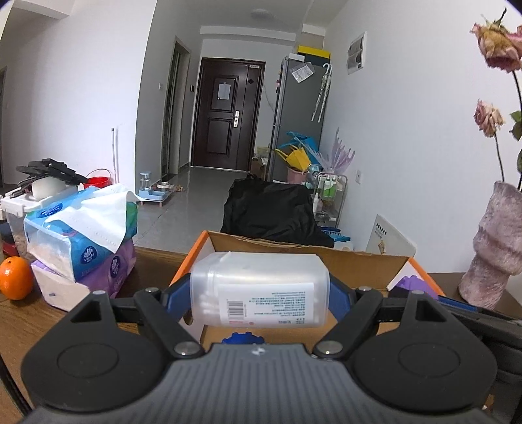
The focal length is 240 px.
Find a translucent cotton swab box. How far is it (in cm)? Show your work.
Position in the image: (261, 289)
Opposite edges: (189, 288), (330, 292)
Size in pixels = √((330 - 189)² + (292 - 288)²) = 141 px
Physical size ≈ 7.4 cm
Distance from the camera = focal length × physical size / size in pixels = 240 × 7.4 / 141 = 12.6 cm
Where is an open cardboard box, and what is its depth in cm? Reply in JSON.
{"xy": [343, 258], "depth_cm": 35.2}
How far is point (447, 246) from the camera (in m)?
0.735
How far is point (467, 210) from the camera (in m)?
0.642
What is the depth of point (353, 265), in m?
0.355
